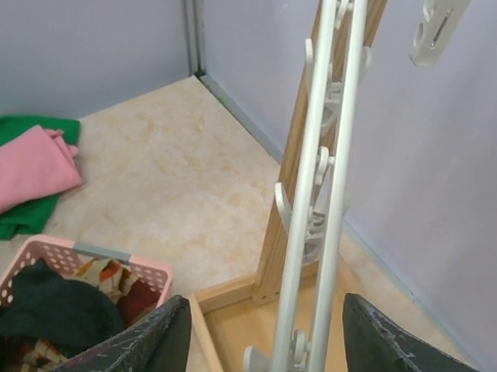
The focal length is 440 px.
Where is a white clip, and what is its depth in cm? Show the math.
Pixel: (437, 33)
Opposite edges: (421, 17), (451, 32)
Size in the image = √((451 − 421)² + (32 − 17)²) = 34 px
Physical size ≈ 1.7 cm
Distance from the camera = focal length × physical size ÷ size in the image = 440 × 1.7 ÷ 34 = 22.0 cm
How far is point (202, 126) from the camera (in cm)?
86.2
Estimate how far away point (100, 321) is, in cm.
53.9
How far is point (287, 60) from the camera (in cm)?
71.9
